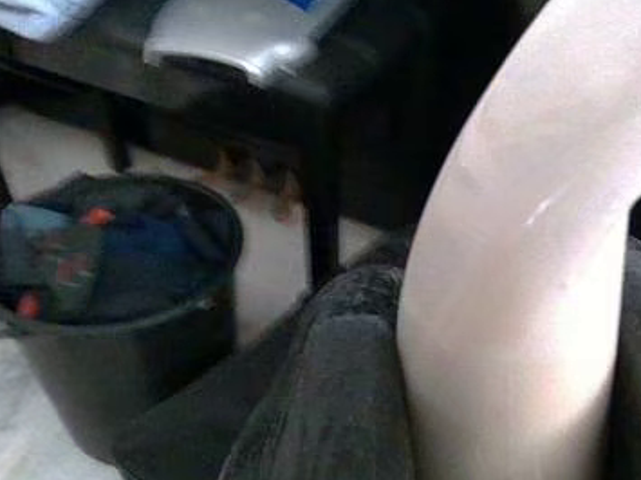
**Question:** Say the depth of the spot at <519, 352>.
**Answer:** I'd estimate 5.8 cm.

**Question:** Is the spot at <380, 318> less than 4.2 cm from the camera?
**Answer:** nope

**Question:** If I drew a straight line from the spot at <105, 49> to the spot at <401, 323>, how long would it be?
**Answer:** My estimate is 84.8 cm.

